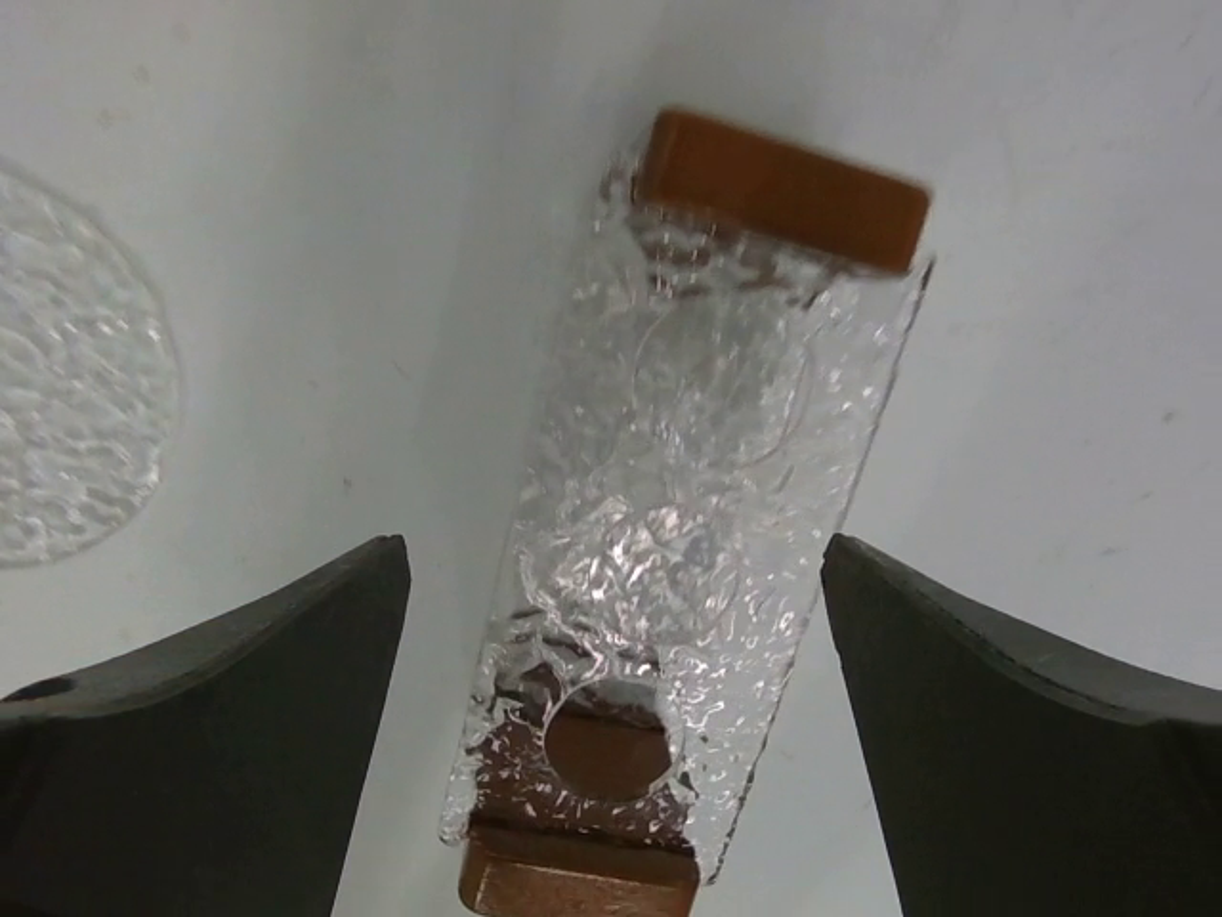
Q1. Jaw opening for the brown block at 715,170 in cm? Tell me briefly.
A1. About 1.8 centimeters across.

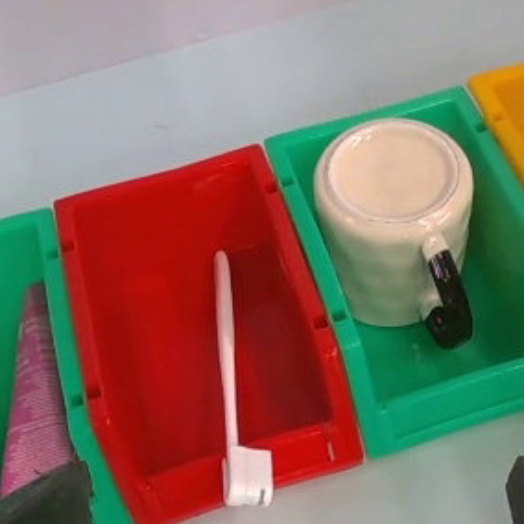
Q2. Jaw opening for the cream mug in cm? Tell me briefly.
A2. About 7.7 centimeters across.

